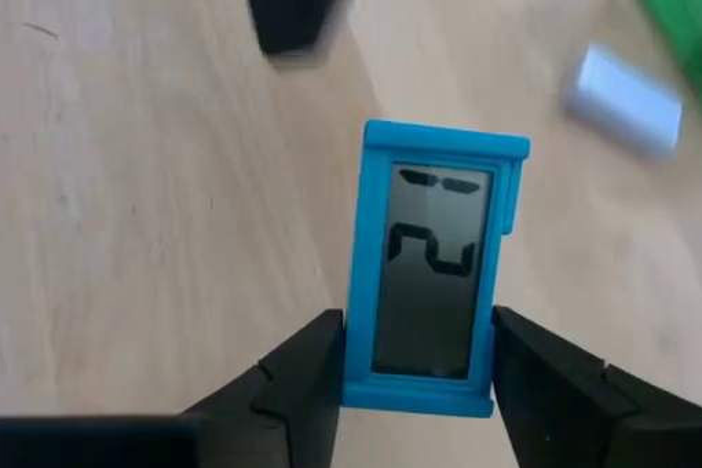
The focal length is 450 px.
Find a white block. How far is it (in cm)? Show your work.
Position in the image: (618, 98)
Endpoints: (577, 74), (677, 135)
Apparent size = sqrt((677 - 577)**2 + (135 - 74)**2) = 117 px
Real size ~ 6.2 cm
Depth = focal length * real size / apparent size = 450 * 6.2 / 117 = 23.8 cm
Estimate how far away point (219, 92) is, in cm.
18.9
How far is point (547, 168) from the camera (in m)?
0.223
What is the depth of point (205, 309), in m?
0.159
